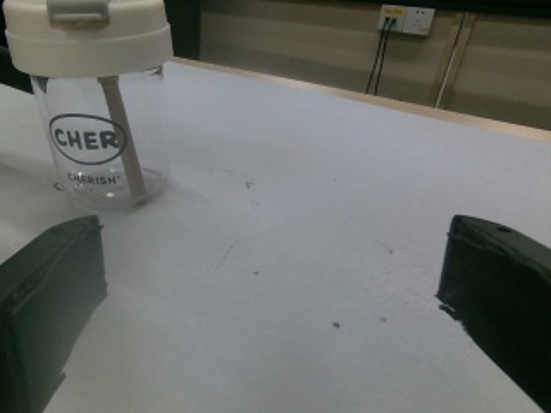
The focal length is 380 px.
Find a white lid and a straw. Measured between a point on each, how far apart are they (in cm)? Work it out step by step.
White lid: at (76, 38), depth ≈ 17.5 cm
Straw: at (111, 90), depth ≈ 19.3 cm
Gap across the image ≈ 2.1 cm
Depth gap = 19.3 − 17.5 = 1.8 cm
Straight-line distance = √(gap across the image² + depth gap²) = √(2.1² + 1.8²) = 2.8 cm
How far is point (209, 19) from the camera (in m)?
1.596
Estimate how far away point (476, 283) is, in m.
0.076
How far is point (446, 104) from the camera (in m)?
1.335
